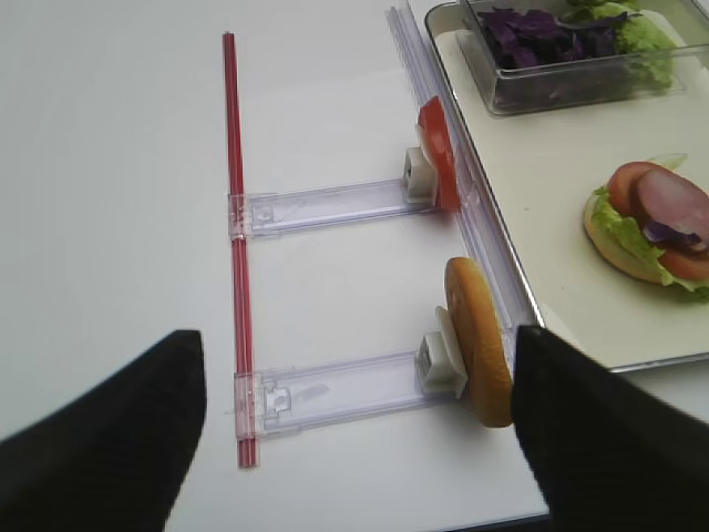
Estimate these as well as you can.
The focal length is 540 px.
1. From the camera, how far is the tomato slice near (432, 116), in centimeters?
37.9
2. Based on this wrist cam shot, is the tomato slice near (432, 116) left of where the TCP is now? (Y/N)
N
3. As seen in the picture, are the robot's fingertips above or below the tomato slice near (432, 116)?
below
